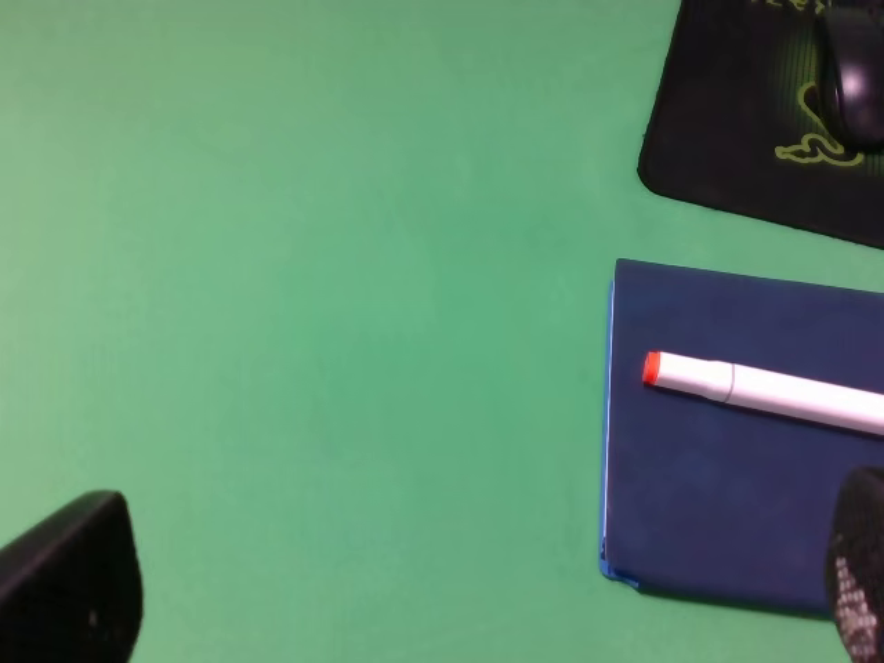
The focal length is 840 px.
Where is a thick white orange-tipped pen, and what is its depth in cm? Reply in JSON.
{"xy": [738, 386], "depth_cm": 37.7}
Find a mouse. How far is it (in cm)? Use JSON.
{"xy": [851, 35], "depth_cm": 49.2}
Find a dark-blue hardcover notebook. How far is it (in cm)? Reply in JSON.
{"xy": [720, 493], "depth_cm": 36.4}
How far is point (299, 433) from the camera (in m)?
0.383
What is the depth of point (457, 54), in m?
0.519
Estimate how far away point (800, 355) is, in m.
0.398
